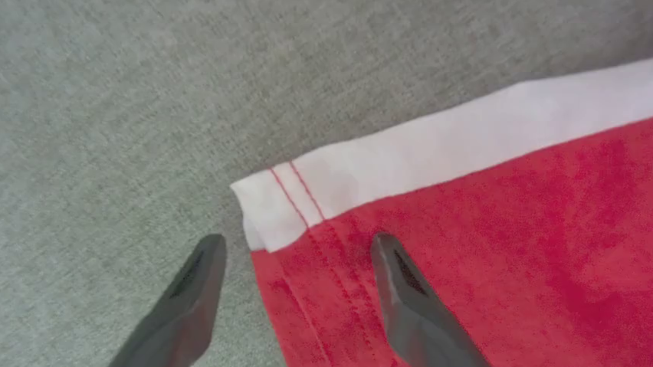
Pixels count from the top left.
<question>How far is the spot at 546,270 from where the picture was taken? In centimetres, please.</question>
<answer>Roughly 11.3 cm.</answer>
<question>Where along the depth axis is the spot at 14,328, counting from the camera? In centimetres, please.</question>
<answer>Roughly 12.2 cm.</answer>
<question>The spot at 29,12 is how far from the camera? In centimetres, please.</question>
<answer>Roughly 10.8 cm.</answer>
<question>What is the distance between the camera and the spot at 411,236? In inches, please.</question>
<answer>Roughly 4.3 in.</answer>
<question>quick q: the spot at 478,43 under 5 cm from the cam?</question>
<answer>Nope.</answer>
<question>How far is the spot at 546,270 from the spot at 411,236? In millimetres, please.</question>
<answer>Roughly 42 mm.</answer>
